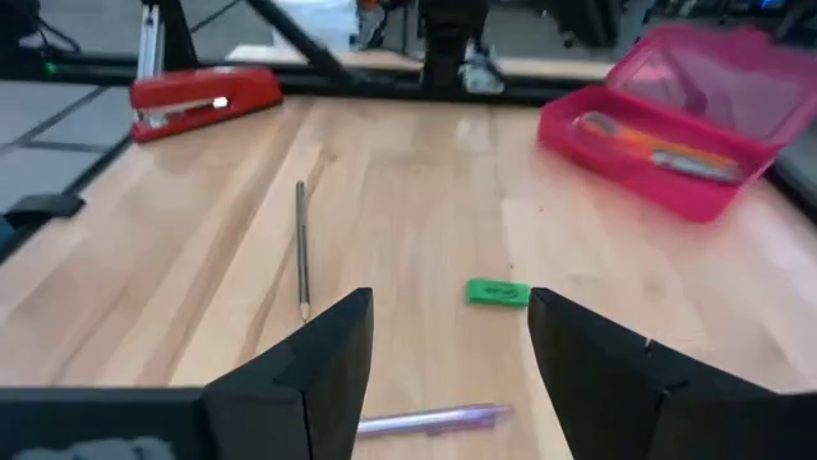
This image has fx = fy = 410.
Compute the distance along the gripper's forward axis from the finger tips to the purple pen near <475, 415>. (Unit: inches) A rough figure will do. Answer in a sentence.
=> Projected onto the approach axis, the distance from the fingertips to the purple pen near <475, 415> comes to 4 in.
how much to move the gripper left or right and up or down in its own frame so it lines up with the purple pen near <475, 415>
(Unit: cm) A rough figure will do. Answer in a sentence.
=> To line the gripper up with the purple pen near <475, 415> in its own frame, it should move 3 cm to the right and 14 cm down.
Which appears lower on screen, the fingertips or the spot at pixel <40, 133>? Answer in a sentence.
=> In the picture, the fingertips appear lower than the spot at pixel <40, 133>.
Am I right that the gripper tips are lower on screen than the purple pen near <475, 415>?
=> No.
